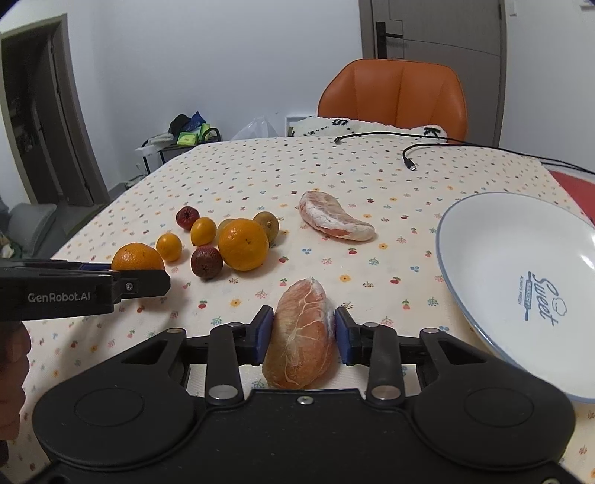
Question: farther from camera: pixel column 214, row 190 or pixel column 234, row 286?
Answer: Pixel column 214, row 190.

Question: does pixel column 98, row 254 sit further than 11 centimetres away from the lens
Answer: Yep.

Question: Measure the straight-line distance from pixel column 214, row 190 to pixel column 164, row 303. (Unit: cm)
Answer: 19.4 centimetres.

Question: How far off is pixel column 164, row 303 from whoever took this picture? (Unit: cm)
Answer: 19.2 centimetres.

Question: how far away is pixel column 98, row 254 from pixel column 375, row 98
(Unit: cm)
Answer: 84.1 centimetres.

